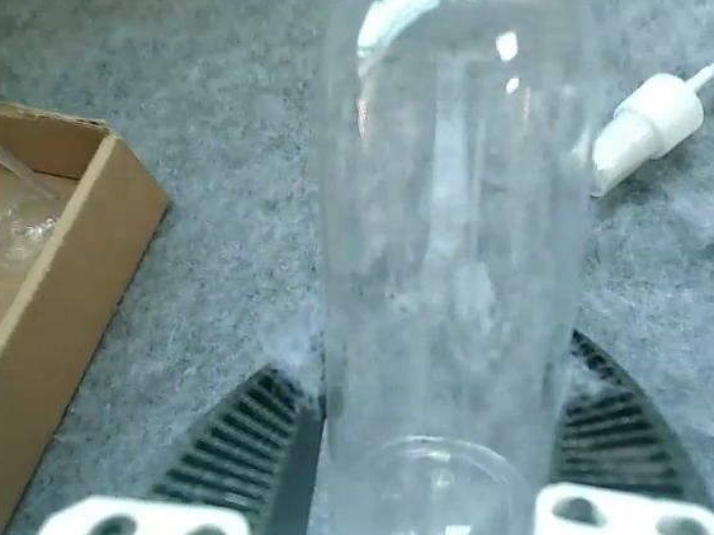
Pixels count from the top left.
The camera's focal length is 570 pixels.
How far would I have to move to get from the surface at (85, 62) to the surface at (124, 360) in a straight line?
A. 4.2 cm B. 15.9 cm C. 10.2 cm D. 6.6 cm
B
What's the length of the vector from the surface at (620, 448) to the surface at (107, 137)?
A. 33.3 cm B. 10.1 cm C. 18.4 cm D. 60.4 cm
C
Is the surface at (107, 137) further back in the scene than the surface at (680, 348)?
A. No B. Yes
B
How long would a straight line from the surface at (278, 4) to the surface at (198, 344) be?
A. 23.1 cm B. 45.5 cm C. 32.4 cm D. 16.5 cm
D
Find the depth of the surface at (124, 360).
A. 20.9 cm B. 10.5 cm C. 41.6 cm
A
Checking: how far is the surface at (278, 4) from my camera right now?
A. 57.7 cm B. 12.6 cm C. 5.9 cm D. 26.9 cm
D
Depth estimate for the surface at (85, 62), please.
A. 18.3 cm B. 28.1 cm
B
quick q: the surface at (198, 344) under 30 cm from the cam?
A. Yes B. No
A
